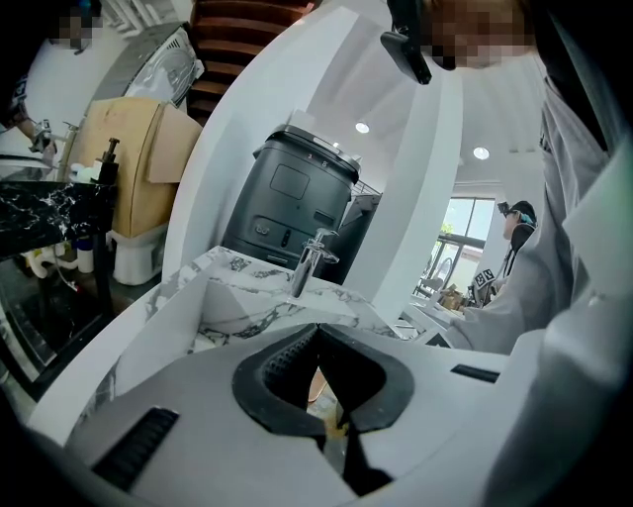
Operator: For this image, determine the depth of pixel 349,144. Tell me briefly.
Robot: I'd estimate 384.1 centimetres.
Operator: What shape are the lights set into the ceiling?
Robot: Round.
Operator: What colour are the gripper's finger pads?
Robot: The gripper's finger pads are black.
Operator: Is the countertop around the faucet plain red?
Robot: No, it isn't.
Operator: Kindly provide the distance between pixel 406,177 and pixel 448,313. Tell me briefly.
Robot: ~96.6 centimetres
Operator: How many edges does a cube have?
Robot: A cube has 12 edges.
Operator: How far away from the viewer does the dark grey appliance near 292,199 sit? Tell me briefly.
Robot: It's 67.9 centimetres away.
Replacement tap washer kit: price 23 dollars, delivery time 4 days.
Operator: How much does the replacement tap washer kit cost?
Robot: The replacement tap washer kit costs 23 dollars.
Operator: How do pixel 403,218 and the chrome faucet near 315,260 compare, which is closer to the camera? Tell me briefly.
Robot: It's the chrome faucet near 315,260.
